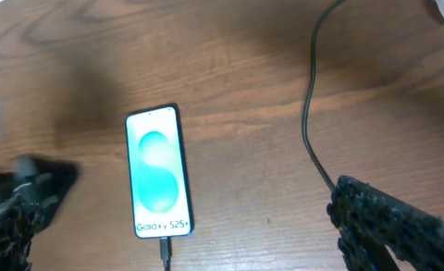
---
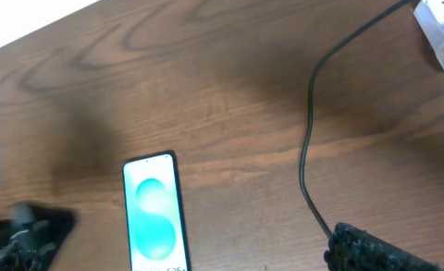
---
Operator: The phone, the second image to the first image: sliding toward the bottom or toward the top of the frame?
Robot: toward the top
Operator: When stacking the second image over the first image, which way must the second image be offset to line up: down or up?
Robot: up
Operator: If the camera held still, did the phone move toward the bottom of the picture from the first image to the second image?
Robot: yes
